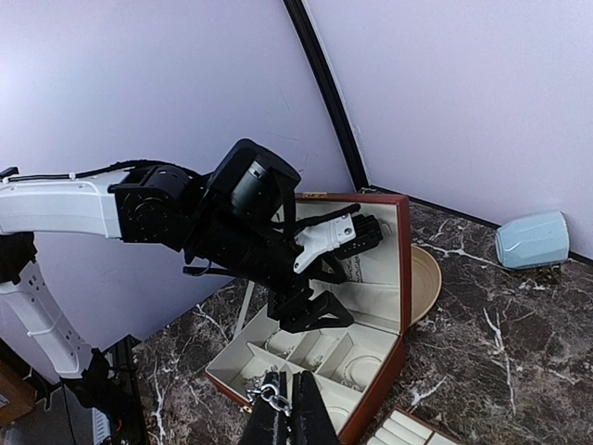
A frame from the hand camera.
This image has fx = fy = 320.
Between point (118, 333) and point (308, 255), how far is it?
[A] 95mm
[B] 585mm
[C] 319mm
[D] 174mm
B
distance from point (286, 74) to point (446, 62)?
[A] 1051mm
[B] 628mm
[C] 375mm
C
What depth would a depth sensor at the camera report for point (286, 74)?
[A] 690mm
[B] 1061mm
A
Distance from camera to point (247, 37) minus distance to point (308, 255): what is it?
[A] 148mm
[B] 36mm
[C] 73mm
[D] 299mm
D
